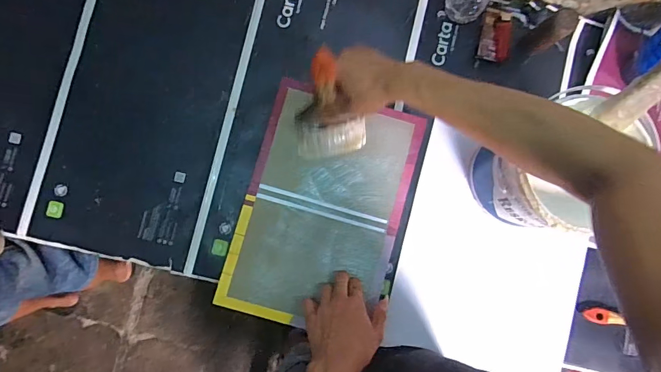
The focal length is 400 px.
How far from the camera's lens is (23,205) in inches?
26.65

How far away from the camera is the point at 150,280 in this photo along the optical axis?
1454mm

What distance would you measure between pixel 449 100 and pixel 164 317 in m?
1.400

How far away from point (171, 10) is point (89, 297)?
114.7 cm

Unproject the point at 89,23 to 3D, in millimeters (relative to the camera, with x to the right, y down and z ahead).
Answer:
(-427, -288, 710)

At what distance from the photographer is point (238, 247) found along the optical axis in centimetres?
60.4

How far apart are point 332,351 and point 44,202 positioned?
0.555m

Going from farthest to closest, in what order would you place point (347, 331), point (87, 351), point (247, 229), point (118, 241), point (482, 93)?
point (87, 351)
point (118, 241)
point (247, 229)
point (347, 331)
point (482, 93)

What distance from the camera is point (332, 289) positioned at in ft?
1.832

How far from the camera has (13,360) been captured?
1443 millimetres

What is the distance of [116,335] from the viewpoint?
1438 millimetres

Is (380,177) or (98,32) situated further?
(98,32)

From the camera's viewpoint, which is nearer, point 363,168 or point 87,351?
point 363,168

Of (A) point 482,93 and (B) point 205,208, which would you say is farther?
(B) point 205,208

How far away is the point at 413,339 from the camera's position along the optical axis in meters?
0.669

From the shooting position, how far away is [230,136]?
2.302ft

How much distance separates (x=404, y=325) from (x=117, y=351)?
1229 mm

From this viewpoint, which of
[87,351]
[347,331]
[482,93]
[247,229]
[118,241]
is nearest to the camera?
[482,93]

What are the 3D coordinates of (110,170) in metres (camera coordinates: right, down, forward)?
(-0.377, -0.026, 0.685)

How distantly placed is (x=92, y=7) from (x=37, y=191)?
33.7 centimetres

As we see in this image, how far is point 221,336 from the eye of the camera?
4.839ft

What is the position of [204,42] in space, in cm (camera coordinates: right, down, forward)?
(-22.4, -25.5, 71.6)

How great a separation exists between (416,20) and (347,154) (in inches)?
11.81
